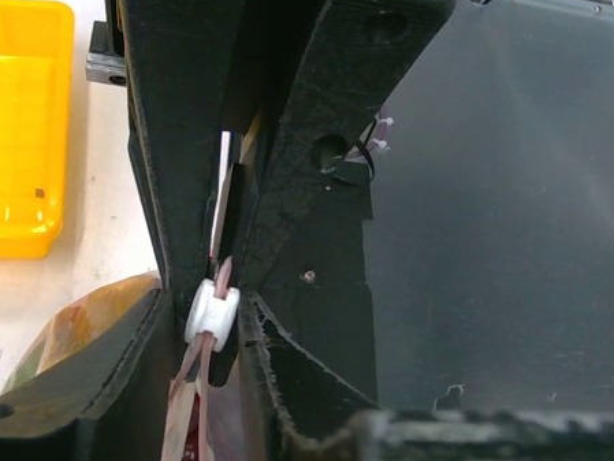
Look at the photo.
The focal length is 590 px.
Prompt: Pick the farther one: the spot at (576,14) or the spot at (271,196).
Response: That would be the spot at (576,14).

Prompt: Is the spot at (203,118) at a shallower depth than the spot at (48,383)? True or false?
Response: false

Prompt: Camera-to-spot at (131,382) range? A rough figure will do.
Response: Roughly 3 in.

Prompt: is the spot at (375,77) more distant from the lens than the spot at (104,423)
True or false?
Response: true

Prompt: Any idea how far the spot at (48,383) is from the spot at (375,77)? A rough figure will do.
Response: I get 3 in.

